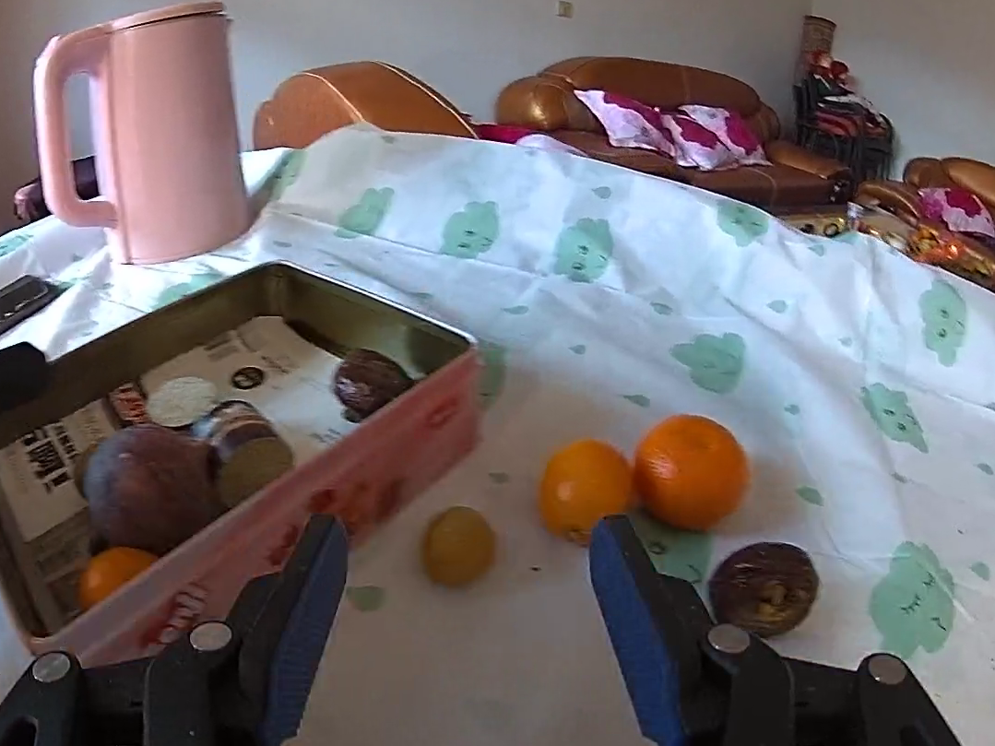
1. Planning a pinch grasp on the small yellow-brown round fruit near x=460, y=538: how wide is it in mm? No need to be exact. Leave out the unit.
24
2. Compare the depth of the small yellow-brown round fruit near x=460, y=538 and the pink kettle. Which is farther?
pink kettle
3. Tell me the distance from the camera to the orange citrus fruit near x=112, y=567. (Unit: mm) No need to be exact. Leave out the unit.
148
